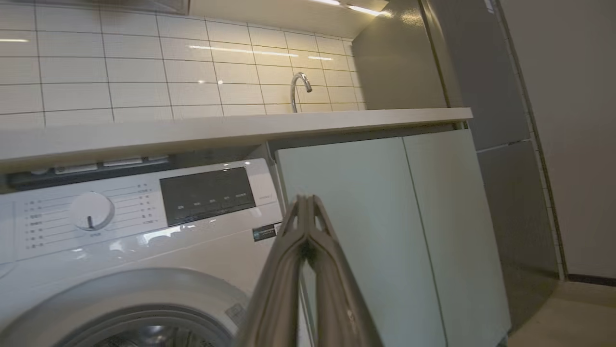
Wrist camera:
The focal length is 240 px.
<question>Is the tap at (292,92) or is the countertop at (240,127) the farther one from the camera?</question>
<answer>Between the tap at (292,92) and the countertop at (240,127), the one lying at greater depth is the tap.</answer>
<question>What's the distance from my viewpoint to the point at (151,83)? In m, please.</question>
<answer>Looking through the camera, the point at (151,83) is about 0.673 m away.</answer>
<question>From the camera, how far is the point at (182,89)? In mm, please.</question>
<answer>In this image, the depth of the point at (182,89) is roughly 712 mm.</answer>
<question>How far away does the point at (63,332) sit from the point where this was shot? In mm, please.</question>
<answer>The point at (63,332) has a depth from the camera of 298 mm.</answer>
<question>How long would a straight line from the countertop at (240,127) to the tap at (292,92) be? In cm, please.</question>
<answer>The Euclidean distance from the countertop at (240,127) to the tap at (292,92) measures 51.8 cm.</answer>
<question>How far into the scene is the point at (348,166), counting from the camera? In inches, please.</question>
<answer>The distance between the lens and the point at (348,166) is 21.1 in.</answer>
